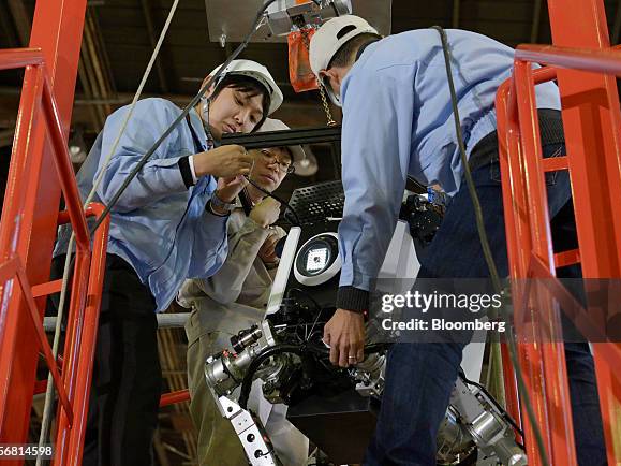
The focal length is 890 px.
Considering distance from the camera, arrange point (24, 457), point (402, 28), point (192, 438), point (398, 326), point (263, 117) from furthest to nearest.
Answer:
point (192, 438), point (402, 28), point (263, 117), point (398, 326), point (24, 457)

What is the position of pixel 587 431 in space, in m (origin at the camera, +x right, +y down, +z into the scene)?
(0.66, 0.47, 2.13)

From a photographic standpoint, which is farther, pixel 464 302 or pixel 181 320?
pixel 181 320

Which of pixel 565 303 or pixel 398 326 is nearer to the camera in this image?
pixel 565 303

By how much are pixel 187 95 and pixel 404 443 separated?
7.51 meters

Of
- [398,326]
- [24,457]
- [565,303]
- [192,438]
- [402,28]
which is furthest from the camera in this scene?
[192,438]

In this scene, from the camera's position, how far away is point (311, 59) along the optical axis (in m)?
3.01

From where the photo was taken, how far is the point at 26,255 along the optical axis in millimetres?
2048

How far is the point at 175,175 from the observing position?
2951 millimetres

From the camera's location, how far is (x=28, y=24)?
8.58 metres

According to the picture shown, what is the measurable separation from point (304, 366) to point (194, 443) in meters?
11.0

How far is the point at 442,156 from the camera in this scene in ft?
7.97

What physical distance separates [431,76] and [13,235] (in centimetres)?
120

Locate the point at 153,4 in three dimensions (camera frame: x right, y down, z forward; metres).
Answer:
(-1.50, -2.18, 8.52)

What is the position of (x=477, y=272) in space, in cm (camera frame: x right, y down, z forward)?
(41, 10, 221)

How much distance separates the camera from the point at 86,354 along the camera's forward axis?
2.40 m

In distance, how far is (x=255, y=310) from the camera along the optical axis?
13.5 feet

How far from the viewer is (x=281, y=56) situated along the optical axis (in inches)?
343

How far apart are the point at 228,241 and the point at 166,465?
10.8 m

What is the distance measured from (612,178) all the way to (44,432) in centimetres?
143

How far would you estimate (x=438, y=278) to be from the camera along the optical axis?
2223 mm

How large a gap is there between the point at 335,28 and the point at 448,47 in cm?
56

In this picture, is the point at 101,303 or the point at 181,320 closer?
the point at 101,303
